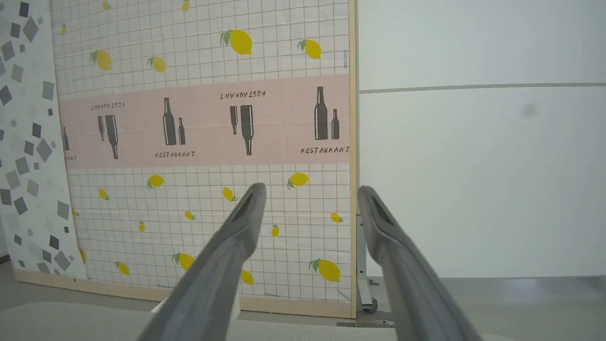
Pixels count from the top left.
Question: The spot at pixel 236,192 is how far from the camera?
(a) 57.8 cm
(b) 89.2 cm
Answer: (b)

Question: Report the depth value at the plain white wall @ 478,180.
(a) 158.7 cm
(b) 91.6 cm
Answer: (b)

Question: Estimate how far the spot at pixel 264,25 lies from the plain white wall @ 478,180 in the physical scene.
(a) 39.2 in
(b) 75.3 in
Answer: (a)

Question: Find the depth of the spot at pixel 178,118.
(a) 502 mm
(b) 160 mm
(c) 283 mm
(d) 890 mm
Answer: (d)

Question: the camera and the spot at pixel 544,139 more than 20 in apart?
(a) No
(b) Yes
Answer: (b)

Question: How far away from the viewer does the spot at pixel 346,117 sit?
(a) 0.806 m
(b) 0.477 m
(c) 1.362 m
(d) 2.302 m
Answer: (a)

